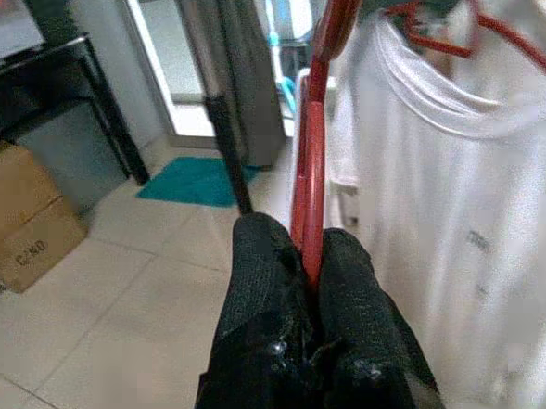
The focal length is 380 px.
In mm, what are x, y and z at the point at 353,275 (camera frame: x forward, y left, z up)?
(71, -15, -13)

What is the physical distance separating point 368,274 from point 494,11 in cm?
38.5

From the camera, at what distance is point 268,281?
0.07 meters

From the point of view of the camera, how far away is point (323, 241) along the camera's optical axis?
0.08 meters

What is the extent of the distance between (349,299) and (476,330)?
398 millimetres

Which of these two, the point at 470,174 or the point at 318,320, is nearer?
the point at 318,320

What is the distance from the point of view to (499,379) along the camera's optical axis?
369mm

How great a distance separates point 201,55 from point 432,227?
0.33m

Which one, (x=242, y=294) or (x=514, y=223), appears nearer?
(x=242, y=294)

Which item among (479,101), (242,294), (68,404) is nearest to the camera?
(242,294)

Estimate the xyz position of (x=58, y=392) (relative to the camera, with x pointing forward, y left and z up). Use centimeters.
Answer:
(99.3, 57.1, -50.1)

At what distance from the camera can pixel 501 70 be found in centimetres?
33.5

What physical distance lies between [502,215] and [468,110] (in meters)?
0.10

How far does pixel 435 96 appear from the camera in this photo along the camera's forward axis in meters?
0.36

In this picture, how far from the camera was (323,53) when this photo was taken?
0.318ft

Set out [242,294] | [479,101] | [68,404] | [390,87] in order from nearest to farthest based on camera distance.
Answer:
[242,294]
[479,101]
[390,87]
[68,404]

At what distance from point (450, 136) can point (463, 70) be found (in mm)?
67

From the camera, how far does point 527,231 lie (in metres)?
0.32

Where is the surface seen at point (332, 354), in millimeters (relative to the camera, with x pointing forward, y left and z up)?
(60, -9, -24)

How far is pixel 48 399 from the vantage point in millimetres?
986

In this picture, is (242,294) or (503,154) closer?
(242,294)

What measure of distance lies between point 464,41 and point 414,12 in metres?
0.06

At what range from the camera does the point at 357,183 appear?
22.72 inches
